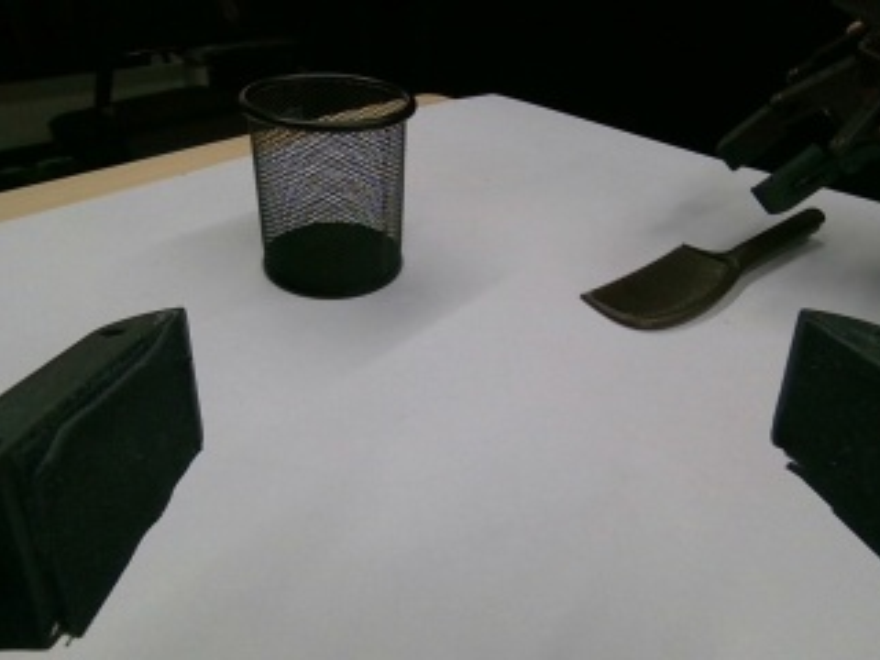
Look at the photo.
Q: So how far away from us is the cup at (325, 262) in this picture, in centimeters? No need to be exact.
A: It's 32 centimeters away.
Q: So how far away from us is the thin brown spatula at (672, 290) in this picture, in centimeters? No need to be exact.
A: It's 36 centimeters away.
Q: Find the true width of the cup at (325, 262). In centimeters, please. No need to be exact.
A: The cup at (325, 262): about 8 centimeters.
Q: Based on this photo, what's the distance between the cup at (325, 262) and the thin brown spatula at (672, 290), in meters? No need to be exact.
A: About 0.21 meters.
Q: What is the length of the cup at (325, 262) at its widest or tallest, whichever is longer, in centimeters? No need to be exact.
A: I make the cup at (325, 262) about 13 centimeters.
